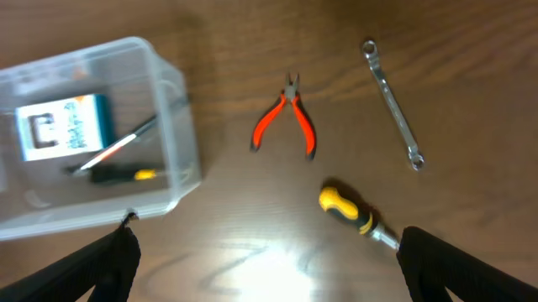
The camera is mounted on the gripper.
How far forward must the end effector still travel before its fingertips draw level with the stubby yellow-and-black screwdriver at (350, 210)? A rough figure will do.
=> 7 in
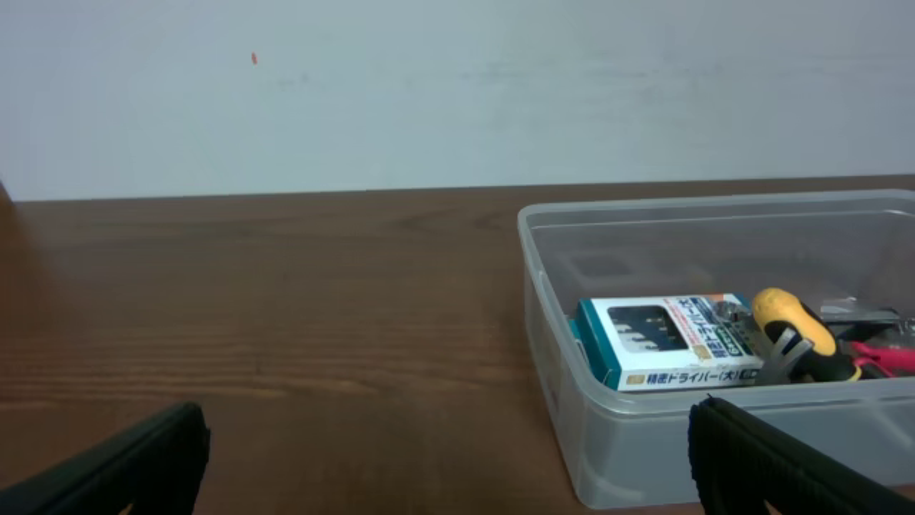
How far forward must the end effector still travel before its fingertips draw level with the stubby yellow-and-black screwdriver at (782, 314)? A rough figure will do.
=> 6 in
